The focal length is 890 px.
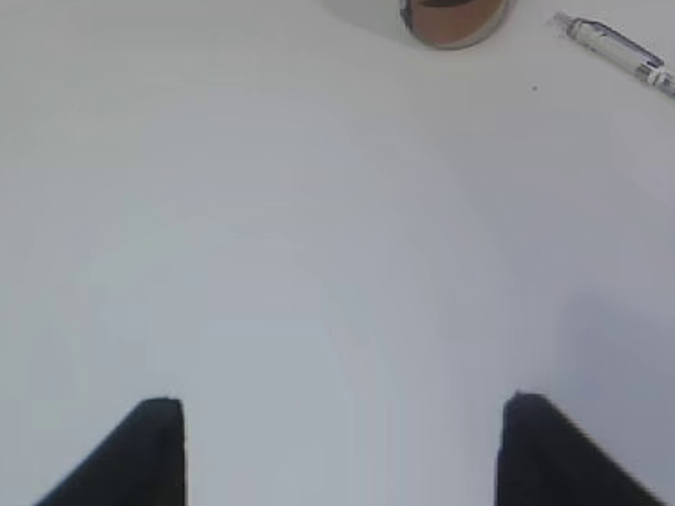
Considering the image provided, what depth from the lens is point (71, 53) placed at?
1.679 feet

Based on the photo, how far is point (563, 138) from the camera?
43.1 centimetres

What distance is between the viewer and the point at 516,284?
40.2cm

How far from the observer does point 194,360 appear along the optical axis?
412 mm

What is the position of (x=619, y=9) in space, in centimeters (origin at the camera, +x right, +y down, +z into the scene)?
(14.6, -12.6, 46.1)

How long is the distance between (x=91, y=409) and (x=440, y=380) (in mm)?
160

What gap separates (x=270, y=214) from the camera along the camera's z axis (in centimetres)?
44.0

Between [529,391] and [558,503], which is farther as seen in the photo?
[529,391]

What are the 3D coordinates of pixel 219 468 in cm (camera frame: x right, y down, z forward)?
(-5.1, 9.3, 38.8)

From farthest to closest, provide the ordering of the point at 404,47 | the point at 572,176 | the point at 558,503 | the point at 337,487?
the point at 404,47 > the point at 572,176 > the point at 337,487 > the point at 558,503

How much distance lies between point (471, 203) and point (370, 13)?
134 millimetres

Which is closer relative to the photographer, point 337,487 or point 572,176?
point 337,487

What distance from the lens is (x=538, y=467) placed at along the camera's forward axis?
0.100 m

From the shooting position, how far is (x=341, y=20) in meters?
0.489

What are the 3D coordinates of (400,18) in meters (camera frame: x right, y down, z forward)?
(0.034, -0.128, 0.482)

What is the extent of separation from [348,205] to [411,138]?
4.8cm

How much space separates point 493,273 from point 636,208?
0.072m

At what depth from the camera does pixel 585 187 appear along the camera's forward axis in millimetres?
418

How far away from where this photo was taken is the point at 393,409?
0.386 metres

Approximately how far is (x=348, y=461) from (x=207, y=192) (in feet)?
0.515

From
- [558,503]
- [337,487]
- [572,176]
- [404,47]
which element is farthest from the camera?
[404,47]

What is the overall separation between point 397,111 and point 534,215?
0.301 feet

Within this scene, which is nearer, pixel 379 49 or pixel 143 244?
pixel 143 244
